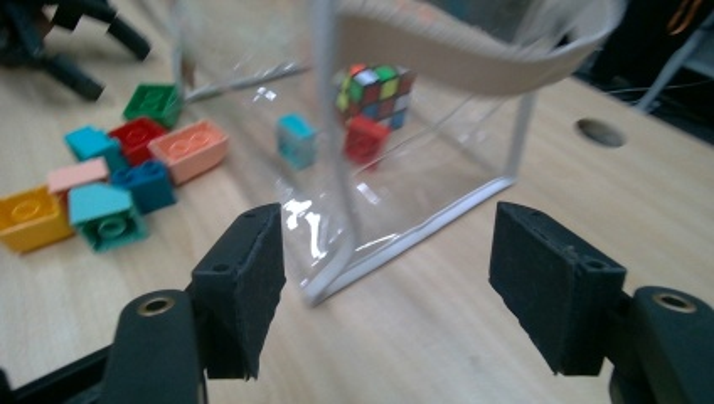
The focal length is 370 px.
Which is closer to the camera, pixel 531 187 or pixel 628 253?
pixel 628 253

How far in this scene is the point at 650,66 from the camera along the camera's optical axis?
1.720 m

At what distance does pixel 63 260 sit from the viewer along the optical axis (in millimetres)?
223

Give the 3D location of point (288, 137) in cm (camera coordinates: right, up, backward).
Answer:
(-5.2, 5.1, -28.2)

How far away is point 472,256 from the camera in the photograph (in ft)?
0.836

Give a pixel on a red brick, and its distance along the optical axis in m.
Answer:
(366, 137), 0.289 m

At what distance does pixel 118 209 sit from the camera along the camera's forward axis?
21.4cm

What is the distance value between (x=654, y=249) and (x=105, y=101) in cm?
47.8

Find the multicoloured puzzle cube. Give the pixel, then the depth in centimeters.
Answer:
(376, 93), 29.8 centimeters

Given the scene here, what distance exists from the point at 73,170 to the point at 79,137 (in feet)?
0.113

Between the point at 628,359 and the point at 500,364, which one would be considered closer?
the point at 628,359

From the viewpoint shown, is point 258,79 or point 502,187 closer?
point 502,187

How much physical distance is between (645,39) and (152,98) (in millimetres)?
2139

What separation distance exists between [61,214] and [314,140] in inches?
6.65

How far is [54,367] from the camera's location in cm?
18.3

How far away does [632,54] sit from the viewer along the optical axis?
173.4 centimetres

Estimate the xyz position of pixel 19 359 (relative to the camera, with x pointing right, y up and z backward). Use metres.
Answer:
(-0.170, -0.079, -0.184)

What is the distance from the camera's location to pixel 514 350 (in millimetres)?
212

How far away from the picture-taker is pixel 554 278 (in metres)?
0.074
